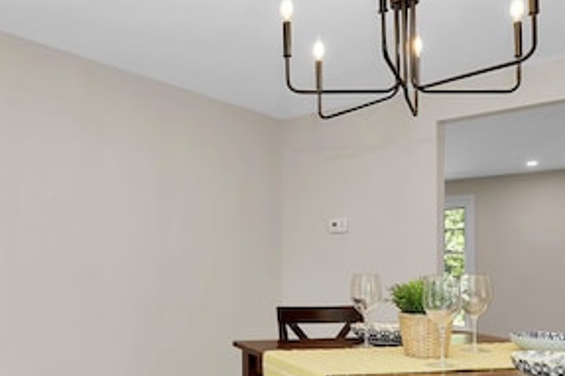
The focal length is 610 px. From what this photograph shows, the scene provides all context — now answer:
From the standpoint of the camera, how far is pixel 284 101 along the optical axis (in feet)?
13.8

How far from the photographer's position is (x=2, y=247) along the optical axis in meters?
2.60

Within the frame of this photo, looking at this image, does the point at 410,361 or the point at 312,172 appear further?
the point at 312,172

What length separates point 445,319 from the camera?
1824mm

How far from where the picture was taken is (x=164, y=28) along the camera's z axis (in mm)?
2887

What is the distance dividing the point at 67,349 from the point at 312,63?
2.05 m

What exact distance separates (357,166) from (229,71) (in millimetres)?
1216

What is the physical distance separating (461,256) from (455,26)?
6.13m

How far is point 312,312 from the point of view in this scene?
2607mm

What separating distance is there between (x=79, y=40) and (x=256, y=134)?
172cm

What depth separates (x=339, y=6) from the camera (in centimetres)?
283

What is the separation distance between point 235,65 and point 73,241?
1317 mm

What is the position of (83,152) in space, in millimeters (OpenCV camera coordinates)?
(-1033, -190, 3062)

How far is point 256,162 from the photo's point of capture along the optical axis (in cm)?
438

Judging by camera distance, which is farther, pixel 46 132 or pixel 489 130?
pixel 489 130

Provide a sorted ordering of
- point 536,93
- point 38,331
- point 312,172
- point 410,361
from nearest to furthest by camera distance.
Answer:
1. point 410,361
2. point 38,331
3. point 536,93
4. point 312,172

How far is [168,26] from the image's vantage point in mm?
2868

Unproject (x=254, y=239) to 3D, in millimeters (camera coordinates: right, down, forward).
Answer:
(-209, 361, 4299)

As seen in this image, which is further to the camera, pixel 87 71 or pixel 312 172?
pixel 312 172

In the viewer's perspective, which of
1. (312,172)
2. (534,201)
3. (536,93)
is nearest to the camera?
(536,93)

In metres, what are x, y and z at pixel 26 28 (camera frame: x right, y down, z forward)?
(-1.18, -0.74, 2.72)

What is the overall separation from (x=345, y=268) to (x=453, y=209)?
5028 millimetres

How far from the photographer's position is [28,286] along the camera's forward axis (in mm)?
2696
